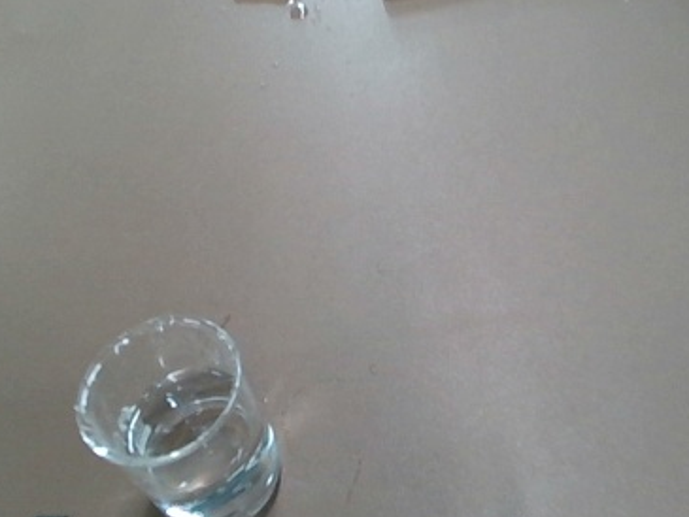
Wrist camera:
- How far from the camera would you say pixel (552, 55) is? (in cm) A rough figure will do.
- Looks like 37 cm.
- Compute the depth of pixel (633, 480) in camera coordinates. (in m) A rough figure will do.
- Roughly 0.22 m from the viewpoint.
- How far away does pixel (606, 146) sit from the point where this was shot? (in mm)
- Roughly 322 mm.
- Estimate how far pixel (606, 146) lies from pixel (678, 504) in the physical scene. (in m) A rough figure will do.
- It's about 0.16 m.
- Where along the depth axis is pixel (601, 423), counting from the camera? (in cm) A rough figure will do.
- 24 cm from the camera.
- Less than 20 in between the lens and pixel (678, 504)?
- yes
